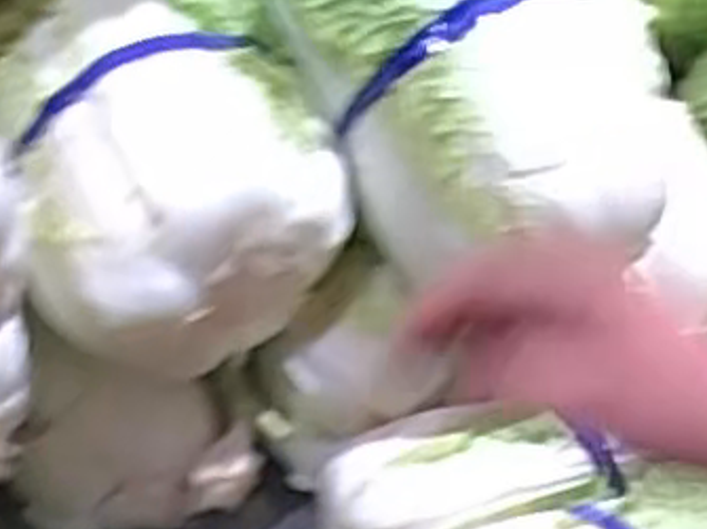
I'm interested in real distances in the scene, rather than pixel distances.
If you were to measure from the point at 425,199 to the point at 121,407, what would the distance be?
187 mm

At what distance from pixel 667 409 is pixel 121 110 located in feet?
0.991

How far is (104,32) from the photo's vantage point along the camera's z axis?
0.680 meters

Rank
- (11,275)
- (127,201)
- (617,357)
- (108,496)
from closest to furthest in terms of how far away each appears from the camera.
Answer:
(617,357) → (11,275) → (127,201) → (108,496)

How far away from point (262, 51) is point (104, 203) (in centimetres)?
12.7

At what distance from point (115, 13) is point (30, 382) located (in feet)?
0.610

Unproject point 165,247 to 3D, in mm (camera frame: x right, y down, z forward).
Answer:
(-85, -8, 630)

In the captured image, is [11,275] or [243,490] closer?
[11,275]

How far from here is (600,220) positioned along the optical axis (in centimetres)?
64.9

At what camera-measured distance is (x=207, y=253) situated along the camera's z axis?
63.8 centimetres

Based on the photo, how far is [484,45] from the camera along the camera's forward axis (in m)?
0.671

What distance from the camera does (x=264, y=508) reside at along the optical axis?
776 mm

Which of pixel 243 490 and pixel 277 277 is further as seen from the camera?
pixel 243 490

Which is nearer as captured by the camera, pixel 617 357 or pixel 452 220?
pixel 617 357

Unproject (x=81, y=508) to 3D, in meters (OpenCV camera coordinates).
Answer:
(-0.143, 0.129, 0.720)

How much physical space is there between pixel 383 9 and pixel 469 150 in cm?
8.1

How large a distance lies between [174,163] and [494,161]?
149 mm

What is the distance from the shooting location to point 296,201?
0.666 meters

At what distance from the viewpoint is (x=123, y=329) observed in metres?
0.643

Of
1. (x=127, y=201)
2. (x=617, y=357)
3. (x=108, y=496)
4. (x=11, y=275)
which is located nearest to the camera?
(x=617, y=357)

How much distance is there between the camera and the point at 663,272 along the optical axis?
76.0 centimetres

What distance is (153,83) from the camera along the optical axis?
2.161 ft

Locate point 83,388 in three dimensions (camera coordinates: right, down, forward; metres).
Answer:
(-0.136, 0.063, 0.693)
